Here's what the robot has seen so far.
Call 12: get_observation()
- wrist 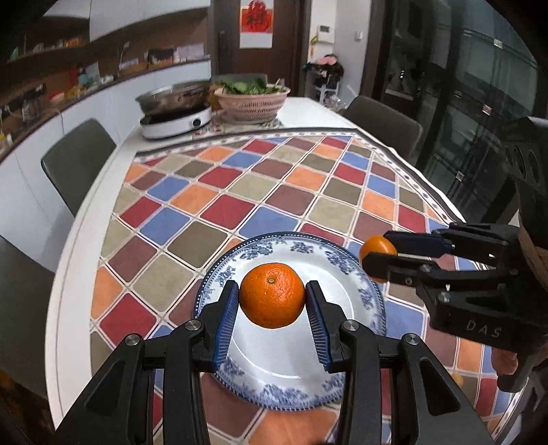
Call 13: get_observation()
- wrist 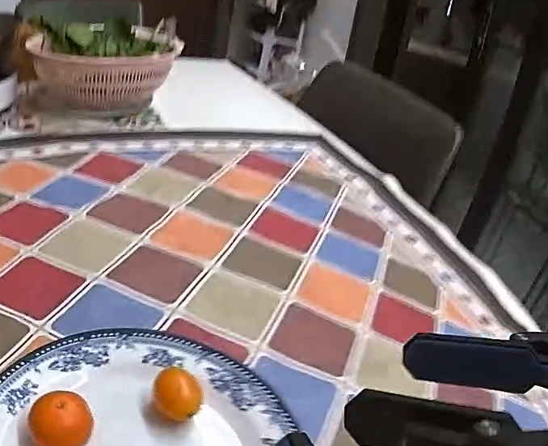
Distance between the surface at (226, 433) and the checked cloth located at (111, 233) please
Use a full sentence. A straight line from the surface at (226, 433) to the checked cloth located at (111, 233) would be 24.6 centimeters long.
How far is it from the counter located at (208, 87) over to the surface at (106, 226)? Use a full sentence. The direct distance between the counter located at (208, 87) and the surface at (106, 226) works out to 57.8 centimeters.
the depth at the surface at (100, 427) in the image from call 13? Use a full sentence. The surface at (100, 427) in the image from call 13 lies at roughly 28.0 centimeters from the camera.
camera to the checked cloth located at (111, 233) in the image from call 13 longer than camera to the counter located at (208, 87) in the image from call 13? No.
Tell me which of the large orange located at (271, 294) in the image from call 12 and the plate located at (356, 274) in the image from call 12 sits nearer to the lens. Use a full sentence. Weighing the large orange located at (271, 294) in the image from call 12 against the plate located at (356, 274) in the image from call 12 for camera distance, the nearer is the large orange.
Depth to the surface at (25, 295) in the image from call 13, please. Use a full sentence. Seen from the camera, the surface at (25, 295) in the image from call 13 lies at a depth of 36.7 centimeters.
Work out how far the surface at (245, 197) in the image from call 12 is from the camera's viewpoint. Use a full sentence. The camera is separated from the surface at (245, 197) in the image from call 12 by 35.8 centimeters.
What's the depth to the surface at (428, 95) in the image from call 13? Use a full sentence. The surface at (428, 95) in the image from call 13 has a depth from the camera of 222.0 centimeters.
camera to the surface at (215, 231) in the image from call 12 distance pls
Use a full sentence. The surface at (215, 231) in the image from call 12 appears at a camera distance of 30.4 centimeters.
